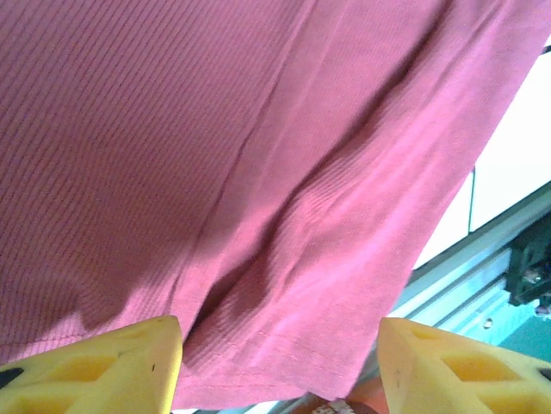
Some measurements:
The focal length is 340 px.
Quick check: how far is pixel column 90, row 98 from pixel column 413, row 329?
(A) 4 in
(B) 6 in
A
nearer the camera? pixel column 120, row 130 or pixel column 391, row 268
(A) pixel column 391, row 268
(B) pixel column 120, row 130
B
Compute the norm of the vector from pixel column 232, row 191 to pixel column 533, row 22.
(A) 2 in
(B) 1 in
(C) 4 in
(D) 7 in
D
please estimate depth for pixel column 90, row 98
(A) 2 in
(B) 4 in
B
